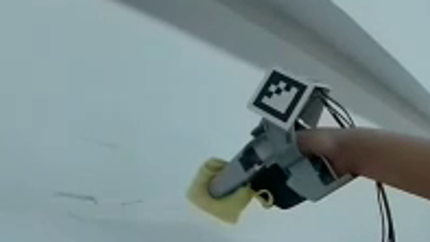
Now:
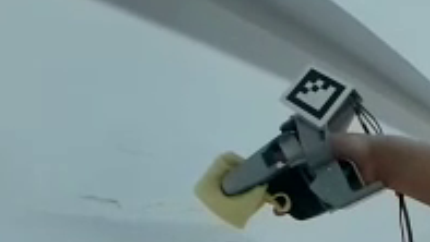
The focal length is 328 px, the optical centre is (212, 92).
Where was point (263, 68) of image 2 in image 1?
[251, 63]
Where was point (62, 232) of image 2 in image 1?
[36, 231]
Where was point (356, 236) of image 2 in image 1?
[339, 234]
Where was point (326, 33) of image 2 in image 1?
[315, 28]
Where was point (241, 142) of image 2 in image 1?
[225, 138]
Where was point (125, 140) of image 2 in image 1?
[104, 134]
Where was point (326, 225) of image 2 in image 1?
[309, 223]
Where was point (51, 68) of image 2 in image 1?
[26, 56]
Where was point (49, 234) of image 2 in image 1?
[22, 233]
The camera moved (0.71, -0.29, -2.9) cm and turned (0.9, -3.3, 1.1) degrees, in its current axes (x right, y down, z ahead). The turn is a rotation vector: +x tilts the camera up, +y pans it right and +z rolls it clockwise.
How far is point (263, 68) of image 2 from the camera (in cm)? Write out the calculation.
Match in image 1: (251, 63)
Lens distortion: small
Corrected for the turn = (251, 63) rotated by (-0.9, 3.3, -1.1) degrees = (270, 67)
Disparity in x = 270 - 263 = 7 px, too small to triangulate
Depth by eye ≈ 78.6 cm
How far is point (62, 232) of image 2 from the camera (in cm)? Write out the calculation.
Match in image 1: (36, 231)
Lens distortion: too large to triangulate
Depth by eye ≈ 51.9 cm
